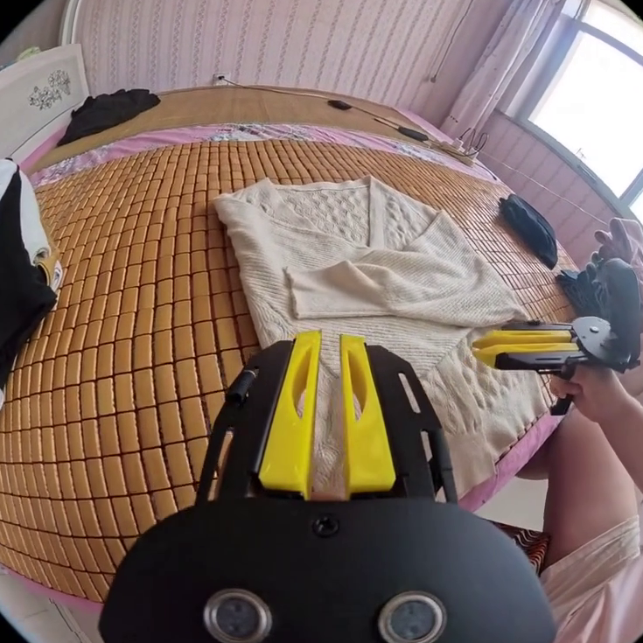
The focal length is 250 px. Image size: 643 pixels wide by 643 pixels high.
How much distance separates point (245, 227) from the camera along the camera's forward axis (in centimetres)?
33.6

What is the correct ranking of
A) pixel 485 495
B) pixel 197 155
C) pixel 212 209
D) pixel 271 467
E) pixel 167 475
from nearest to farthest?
pixel 271 467
pixel 167 475
pixel 485 495
pixel 212 209
pixel 197 155

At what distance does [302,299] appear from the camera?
1.047ft

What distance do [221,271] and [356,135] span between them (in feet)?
2.83

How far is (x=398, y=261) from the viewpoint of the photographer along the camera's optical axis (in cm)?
40.8

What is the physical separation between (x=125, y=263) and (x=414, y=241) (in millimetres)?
518

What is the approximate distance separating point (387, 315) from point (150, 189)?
1.753 ft

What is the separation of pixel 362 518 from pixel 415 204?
656 millimetres

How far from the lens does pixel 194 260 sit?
0.34 metres

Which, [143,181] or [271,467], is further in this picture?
[143,181]

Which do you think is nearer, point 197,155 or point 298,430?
point 298,430

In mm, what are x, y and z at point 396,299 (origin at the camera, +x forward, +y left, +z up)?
(352, -111, 33)

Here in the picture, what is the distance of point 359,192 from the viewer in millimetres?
525

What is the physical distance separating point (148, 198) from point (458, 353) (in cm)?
63.2

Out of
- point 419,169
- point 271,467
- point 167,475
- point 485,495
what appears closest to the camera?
point 271,467

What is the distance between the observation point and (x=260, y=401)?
8.3cm

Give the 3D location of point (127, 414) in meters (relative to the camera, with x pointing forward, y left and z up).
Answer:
(0.211, 0.216, -0.098)

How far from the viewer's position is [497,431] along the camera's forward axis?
10.86 inches

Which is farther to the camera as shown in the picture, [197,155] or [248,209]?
[197,155]

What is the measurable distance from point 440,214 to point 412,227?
0.14 meters

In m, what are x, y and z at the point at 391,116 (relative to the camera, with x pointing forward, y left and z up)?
(1.208, -0.418, 1.305)

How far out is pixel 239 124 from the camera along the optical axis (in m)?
0.68

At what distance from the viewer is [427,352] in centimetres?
31.4
